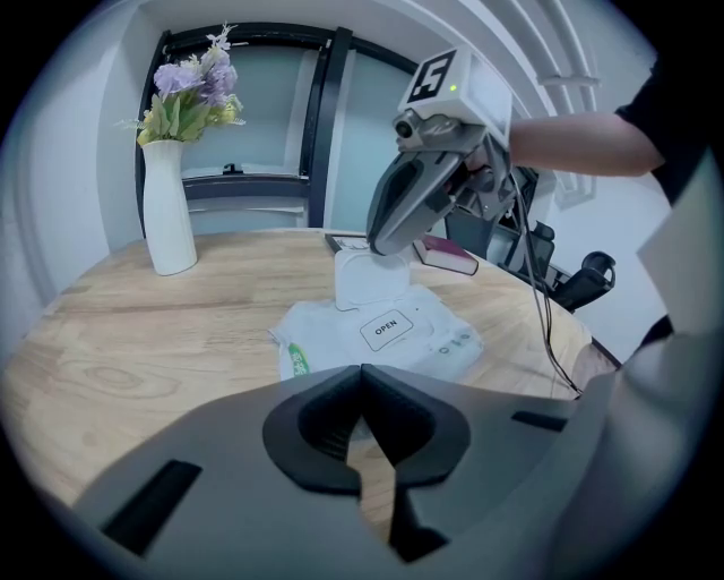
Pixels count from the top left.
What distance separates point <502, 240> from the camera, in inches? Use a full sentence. The camera sees point <502, 240> at a depth of 72 inches.
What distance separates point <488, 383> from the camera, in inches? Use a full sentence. The camera sees point <488, 383> at a depth of 6 inches.
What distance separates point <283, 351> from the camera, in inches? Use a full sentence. The camera sees point <283, 351> at a depth of 5 inches.
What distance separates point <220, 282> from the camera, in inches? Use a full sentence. The camera sees point <220, 282> at a depth of 9 inches.
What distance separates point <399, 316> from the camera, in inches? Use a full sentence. The camera sees point <399, 316> at a depth of 6 inches.
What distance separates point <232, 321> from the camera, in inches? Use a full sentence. The camera sees point <232, 321> at a depth of 7 inches.
